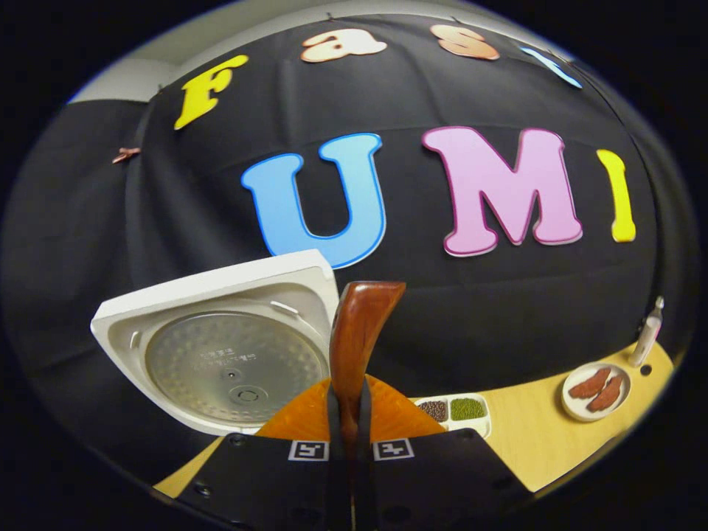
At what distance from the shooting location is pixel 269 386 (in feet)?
0.646

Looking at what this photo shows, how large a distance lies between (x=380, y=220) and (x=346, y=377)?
1.324 ft

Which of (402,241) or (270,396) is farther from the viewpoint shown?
(402,241)

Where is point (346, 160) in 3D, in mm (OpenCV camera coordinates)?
(-13, -248, 449)

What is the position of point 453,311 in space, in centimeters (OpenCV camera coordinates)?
(21.6, 11.1, 47.2)

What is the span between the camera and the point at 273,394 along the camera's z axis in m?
0.201

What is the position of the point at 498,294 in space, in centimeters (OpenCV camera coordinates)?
(31.5, 6.9, 44.2)

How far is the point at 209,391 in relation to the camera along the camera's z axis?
0.179 metres

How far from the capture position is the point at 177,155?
43.4cm

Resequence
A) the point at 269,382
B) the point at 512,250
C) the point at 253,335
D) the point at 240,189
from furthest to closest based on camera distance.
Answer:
the point at 240,189, the point at 512,250, the point at 269,382, the point at 253,335

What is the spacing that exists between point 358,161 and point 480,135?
281 millimetres

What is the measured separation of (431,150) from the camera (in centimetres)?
41.4

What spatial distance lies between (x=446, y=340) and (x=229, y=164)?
2.273 feet

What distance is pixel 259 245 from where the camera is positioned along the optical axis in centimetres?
51.0

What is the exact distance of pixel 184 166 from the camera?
1.460 feet

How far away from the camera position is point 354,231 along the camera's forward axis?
47.9 cm

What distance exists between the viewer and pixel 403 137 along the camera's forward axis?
41.8 cm

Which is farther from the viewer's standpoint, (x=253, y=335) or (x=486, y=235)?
(x=486, y=235)

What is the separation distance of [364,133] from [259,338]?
1.555 ft

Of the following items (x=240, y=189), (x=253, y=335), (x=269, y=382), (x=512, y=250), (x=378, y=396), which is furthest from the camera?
(x=240, y=189)

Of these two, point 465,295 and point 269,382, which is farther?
point 465,295

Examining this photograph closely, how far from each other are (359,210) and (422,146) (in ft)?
0.677

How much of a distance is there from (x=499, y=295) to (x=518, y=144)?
1.289ft
